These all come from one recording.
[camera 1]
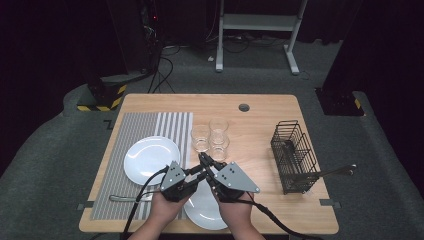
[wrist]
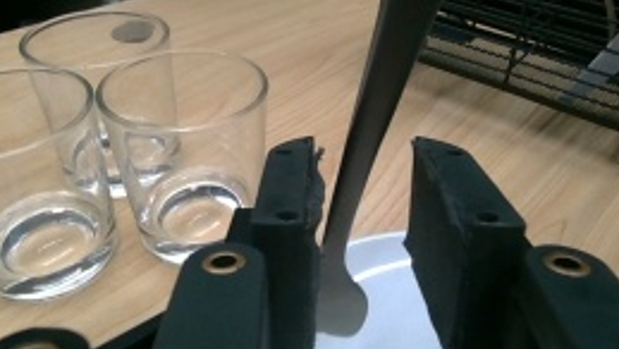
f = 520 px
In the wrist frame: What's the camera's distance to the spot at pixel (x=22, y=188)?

7.7 inches

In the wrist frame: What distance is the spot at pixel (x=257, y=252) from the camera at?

2.8 inches

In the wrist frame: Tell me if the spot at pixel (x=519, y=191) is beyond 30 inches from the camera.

no

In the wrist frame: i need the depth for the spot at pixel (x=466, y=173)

3.5 inches

